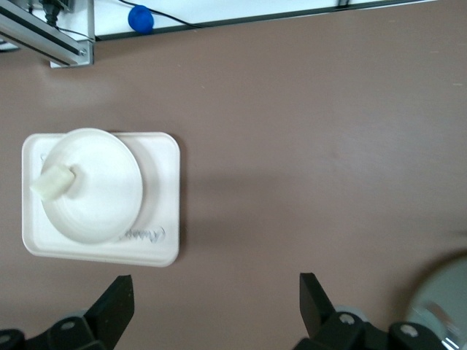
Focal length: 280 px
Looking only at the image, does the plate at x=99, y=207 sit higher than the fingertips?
Yep.
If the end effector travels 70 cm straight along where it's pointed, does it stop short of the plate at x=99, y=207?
nope
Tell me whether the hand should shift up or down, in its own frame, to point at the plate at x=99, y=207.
Down.
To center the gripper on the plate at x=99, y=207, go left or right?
Left.
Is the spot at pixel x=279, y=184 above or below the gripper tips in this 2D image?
Above.
